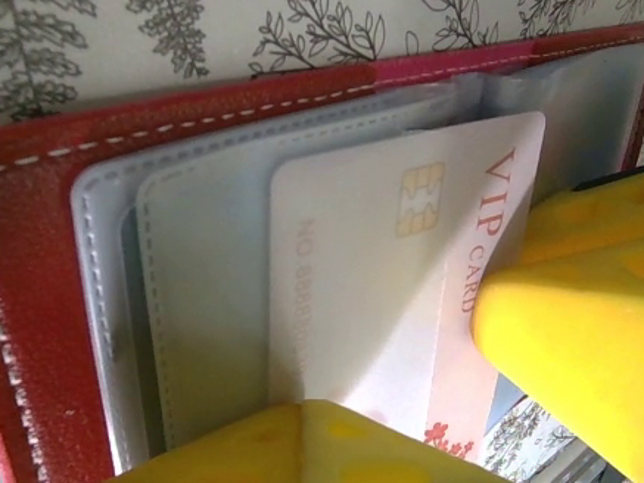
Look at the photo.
(1) Nearer to camera: the spot at (410, 401), or the spot at (179, 379)?
Solution: the spot at (179, 379)
(2) What's the camera's distance to the white-pink credit card @ (376, 265)? In inches, please. No need to be exact.
Solution: around 4 inches
(3) Which one's further back, the spot at (435, 206) or the spot at (566, 65)?
Solution: the spot at (566, 65)
(4) How far away from the viewer does the spot at (445, 44) sit? In inches, please. No need to be exact.
Solution: around 4 inches
(5) the depth at the spot at (504, 264)? In inches, please. No need to be exact.
Solution: around 4 inches
(6) How far from the camera would you say the spot at (503, 180) is? In inches, please. No need to be exact.
Solution: around 4 inches
